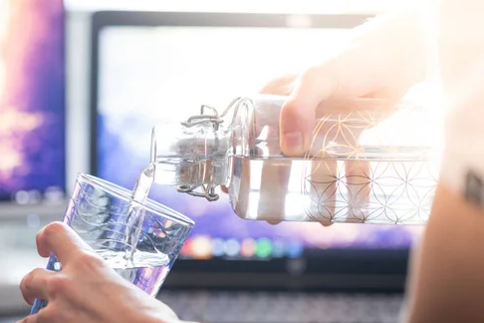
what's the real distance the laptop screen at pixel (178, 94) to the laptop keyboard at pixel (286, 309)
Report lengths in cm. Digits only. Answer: 21.1
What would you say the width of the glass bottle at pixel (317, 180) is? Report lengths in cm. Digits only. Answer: 7.9
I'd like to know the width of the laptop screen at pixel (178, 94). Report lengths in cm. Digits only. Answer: 26.6
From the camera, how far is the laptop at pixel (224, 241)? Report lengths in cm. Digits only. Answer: 116.9
